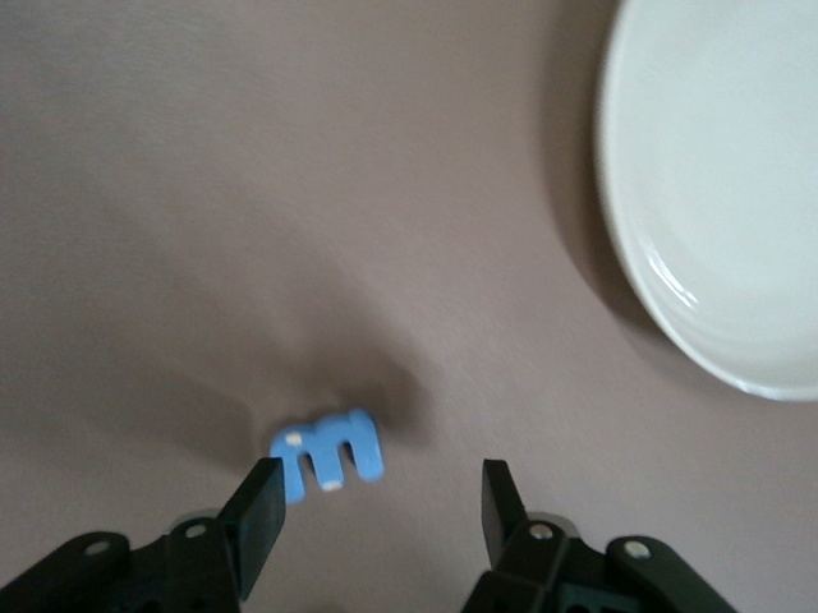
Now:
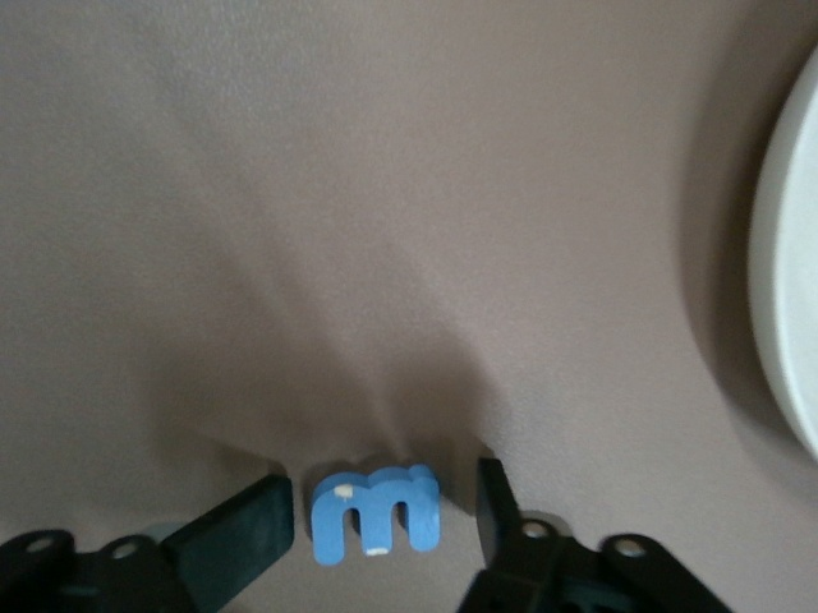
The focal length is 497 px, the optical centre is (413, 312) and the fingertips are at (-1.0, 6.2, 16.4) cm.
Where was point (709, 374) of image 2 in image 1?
[596, 297]
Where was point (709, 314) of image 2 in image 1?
[586, 246]
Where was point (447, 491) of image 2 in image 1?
[385, 428]
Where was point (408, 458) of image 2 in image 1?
[343, 402]
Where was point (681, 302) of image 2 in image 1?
[560, 240]
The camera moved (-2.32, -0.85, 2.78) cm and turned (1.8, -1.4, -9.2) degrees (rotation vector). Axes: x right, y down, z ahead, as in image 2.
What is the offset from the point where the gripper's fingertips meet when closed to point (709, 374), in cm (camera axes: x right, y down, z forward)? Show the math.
In image 1: (596, 297)
Lens distortion: small
Corrected for the turn = (596, 297) rotated by (-1.8, 1.4, 9.2) degrees = (609, 343)
Parallax in x = 609 - 709 = -100 px
Pixels from centre = 609 - 413 = 196 px
Depth = (focal length × move right - pixels from centre × move ahead) / parallax = (497 × (-2.32) - 196 × 2.78) / (-100) = (-1153.04 - 544.88) / (-100) = -1697.92 / (-100) = 17.0 cm
Right of the camera ≈ 10.3 cm
Down from the camera ≈ 2.2 cm
From the fingertips = (right, down, depth) - fingertips = (10.3, 2.2, 17.0) - (-1.0, 6.2, 16.4) = (11.3, -4.0, 0.6) cm
Is that point where the fingertips would close? no
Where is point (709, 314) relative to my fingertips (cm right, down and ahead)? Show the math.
In image 1: (586, 246)
Lens distortion: small
Corrected for the turn = (586, 246) rotated by (-1.8, 1.4, 9.2) degrees = (606, 291)
Parallax in x = 606 - 709 = -103 px
Pixels from centre = 606 - 413 = 193 px
Depth = (focal length × move right - pixels from centre × move ahead) / parallax = (497 × (-2.32) - 193 × 2.78) / (-103) = (-1153.04 - 536.54) / (-103) = -1689.58 / (-103) = 16.4 cm
Right of the camera = (x - centre x) × depth / focal length = (709 - 413) × 16.4 / 497 = 9.8 cm
Down from the camera = (y - centre y) × depth / focal length = (314 - 312) × 16.4 / 497 = 0.1 cm
From the fingertips = (right, down, depth) - fingertips = (9.8, 0.1, 16.4) - (-1.0, 6.2, 16.4) = (10.8, -6.1, 0.0) cm
Is that point where the fingertips would close? no
